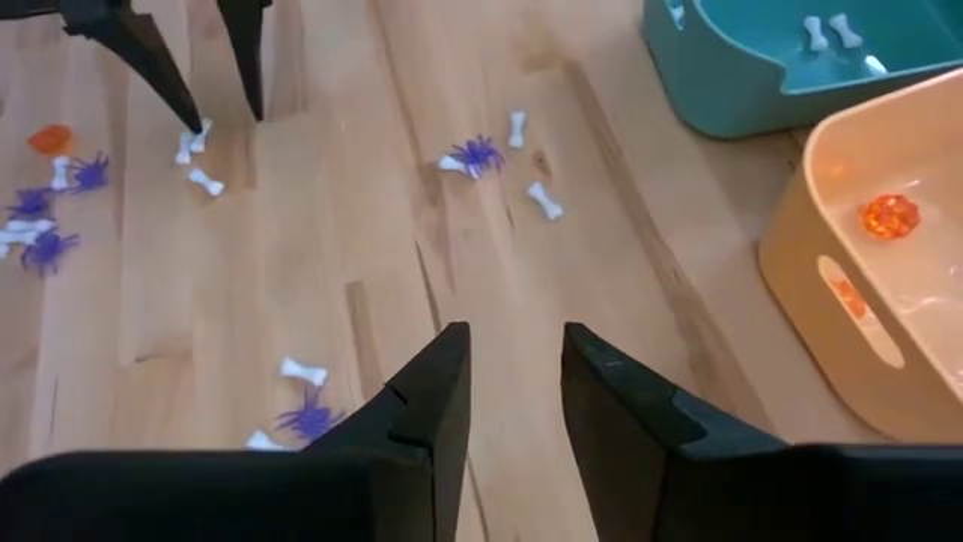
Work out how far the gripper fingertips are from the purple spider seen at (41, 255).
1. 63 cm
2. 33 cm
3. 120 cm
4. 227 cm
2
